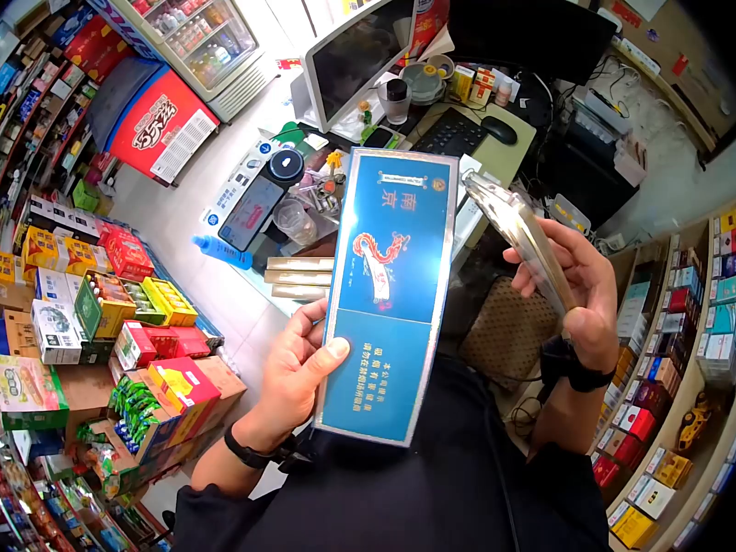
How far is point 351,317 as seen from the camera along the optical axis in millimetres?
247

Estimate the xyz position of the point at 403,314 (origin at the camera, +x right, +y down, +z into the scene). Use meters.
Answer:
(0.031, 0.033, 0.240)

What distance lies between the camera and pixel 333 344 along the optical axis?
0.24 metres

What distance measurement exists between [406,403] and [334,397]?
6.8 centimetres

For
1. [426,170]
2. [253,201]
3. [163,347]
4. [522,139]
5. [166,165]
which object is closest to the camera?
[426,170]

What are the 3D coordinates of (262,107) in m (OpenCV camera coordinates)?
(-0.826, -1.368, 1.882)

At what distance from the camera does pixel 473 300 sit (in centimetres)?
165.1

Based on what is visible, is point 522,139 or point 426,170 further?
point 522,139

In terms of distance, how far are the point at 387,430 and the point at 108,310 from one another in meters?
1.30

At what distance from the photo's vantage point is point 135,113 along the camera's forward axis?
106.2 cm

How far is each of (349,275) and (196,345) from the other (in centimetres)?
147.6

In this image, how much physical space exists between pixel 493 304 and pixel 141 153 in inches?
89.57

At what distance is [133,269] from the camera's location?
4.415ft

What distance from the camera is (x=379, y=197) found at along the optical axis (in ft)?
0.80

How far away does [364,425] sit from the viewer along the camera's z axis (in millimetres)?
245

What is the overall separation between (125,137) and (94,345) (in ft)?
4.16

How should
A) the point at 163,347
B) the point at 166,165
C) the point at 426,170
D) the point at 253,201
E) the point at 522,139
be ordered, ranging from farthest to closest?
the point at 166,165
the point at 163,347
the point at 522,139
the point at 253,201
the point at 426,170

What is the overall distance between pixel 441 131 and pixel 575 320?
2.115ft

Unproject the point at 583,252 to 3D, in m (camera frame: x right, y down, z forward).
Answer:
(0.186, -0.020, 0.190)

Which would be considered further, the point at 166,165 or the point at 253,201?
the point at 166,165

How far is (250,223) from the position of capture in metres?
0.53

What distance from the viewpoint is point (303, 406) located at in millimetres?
231
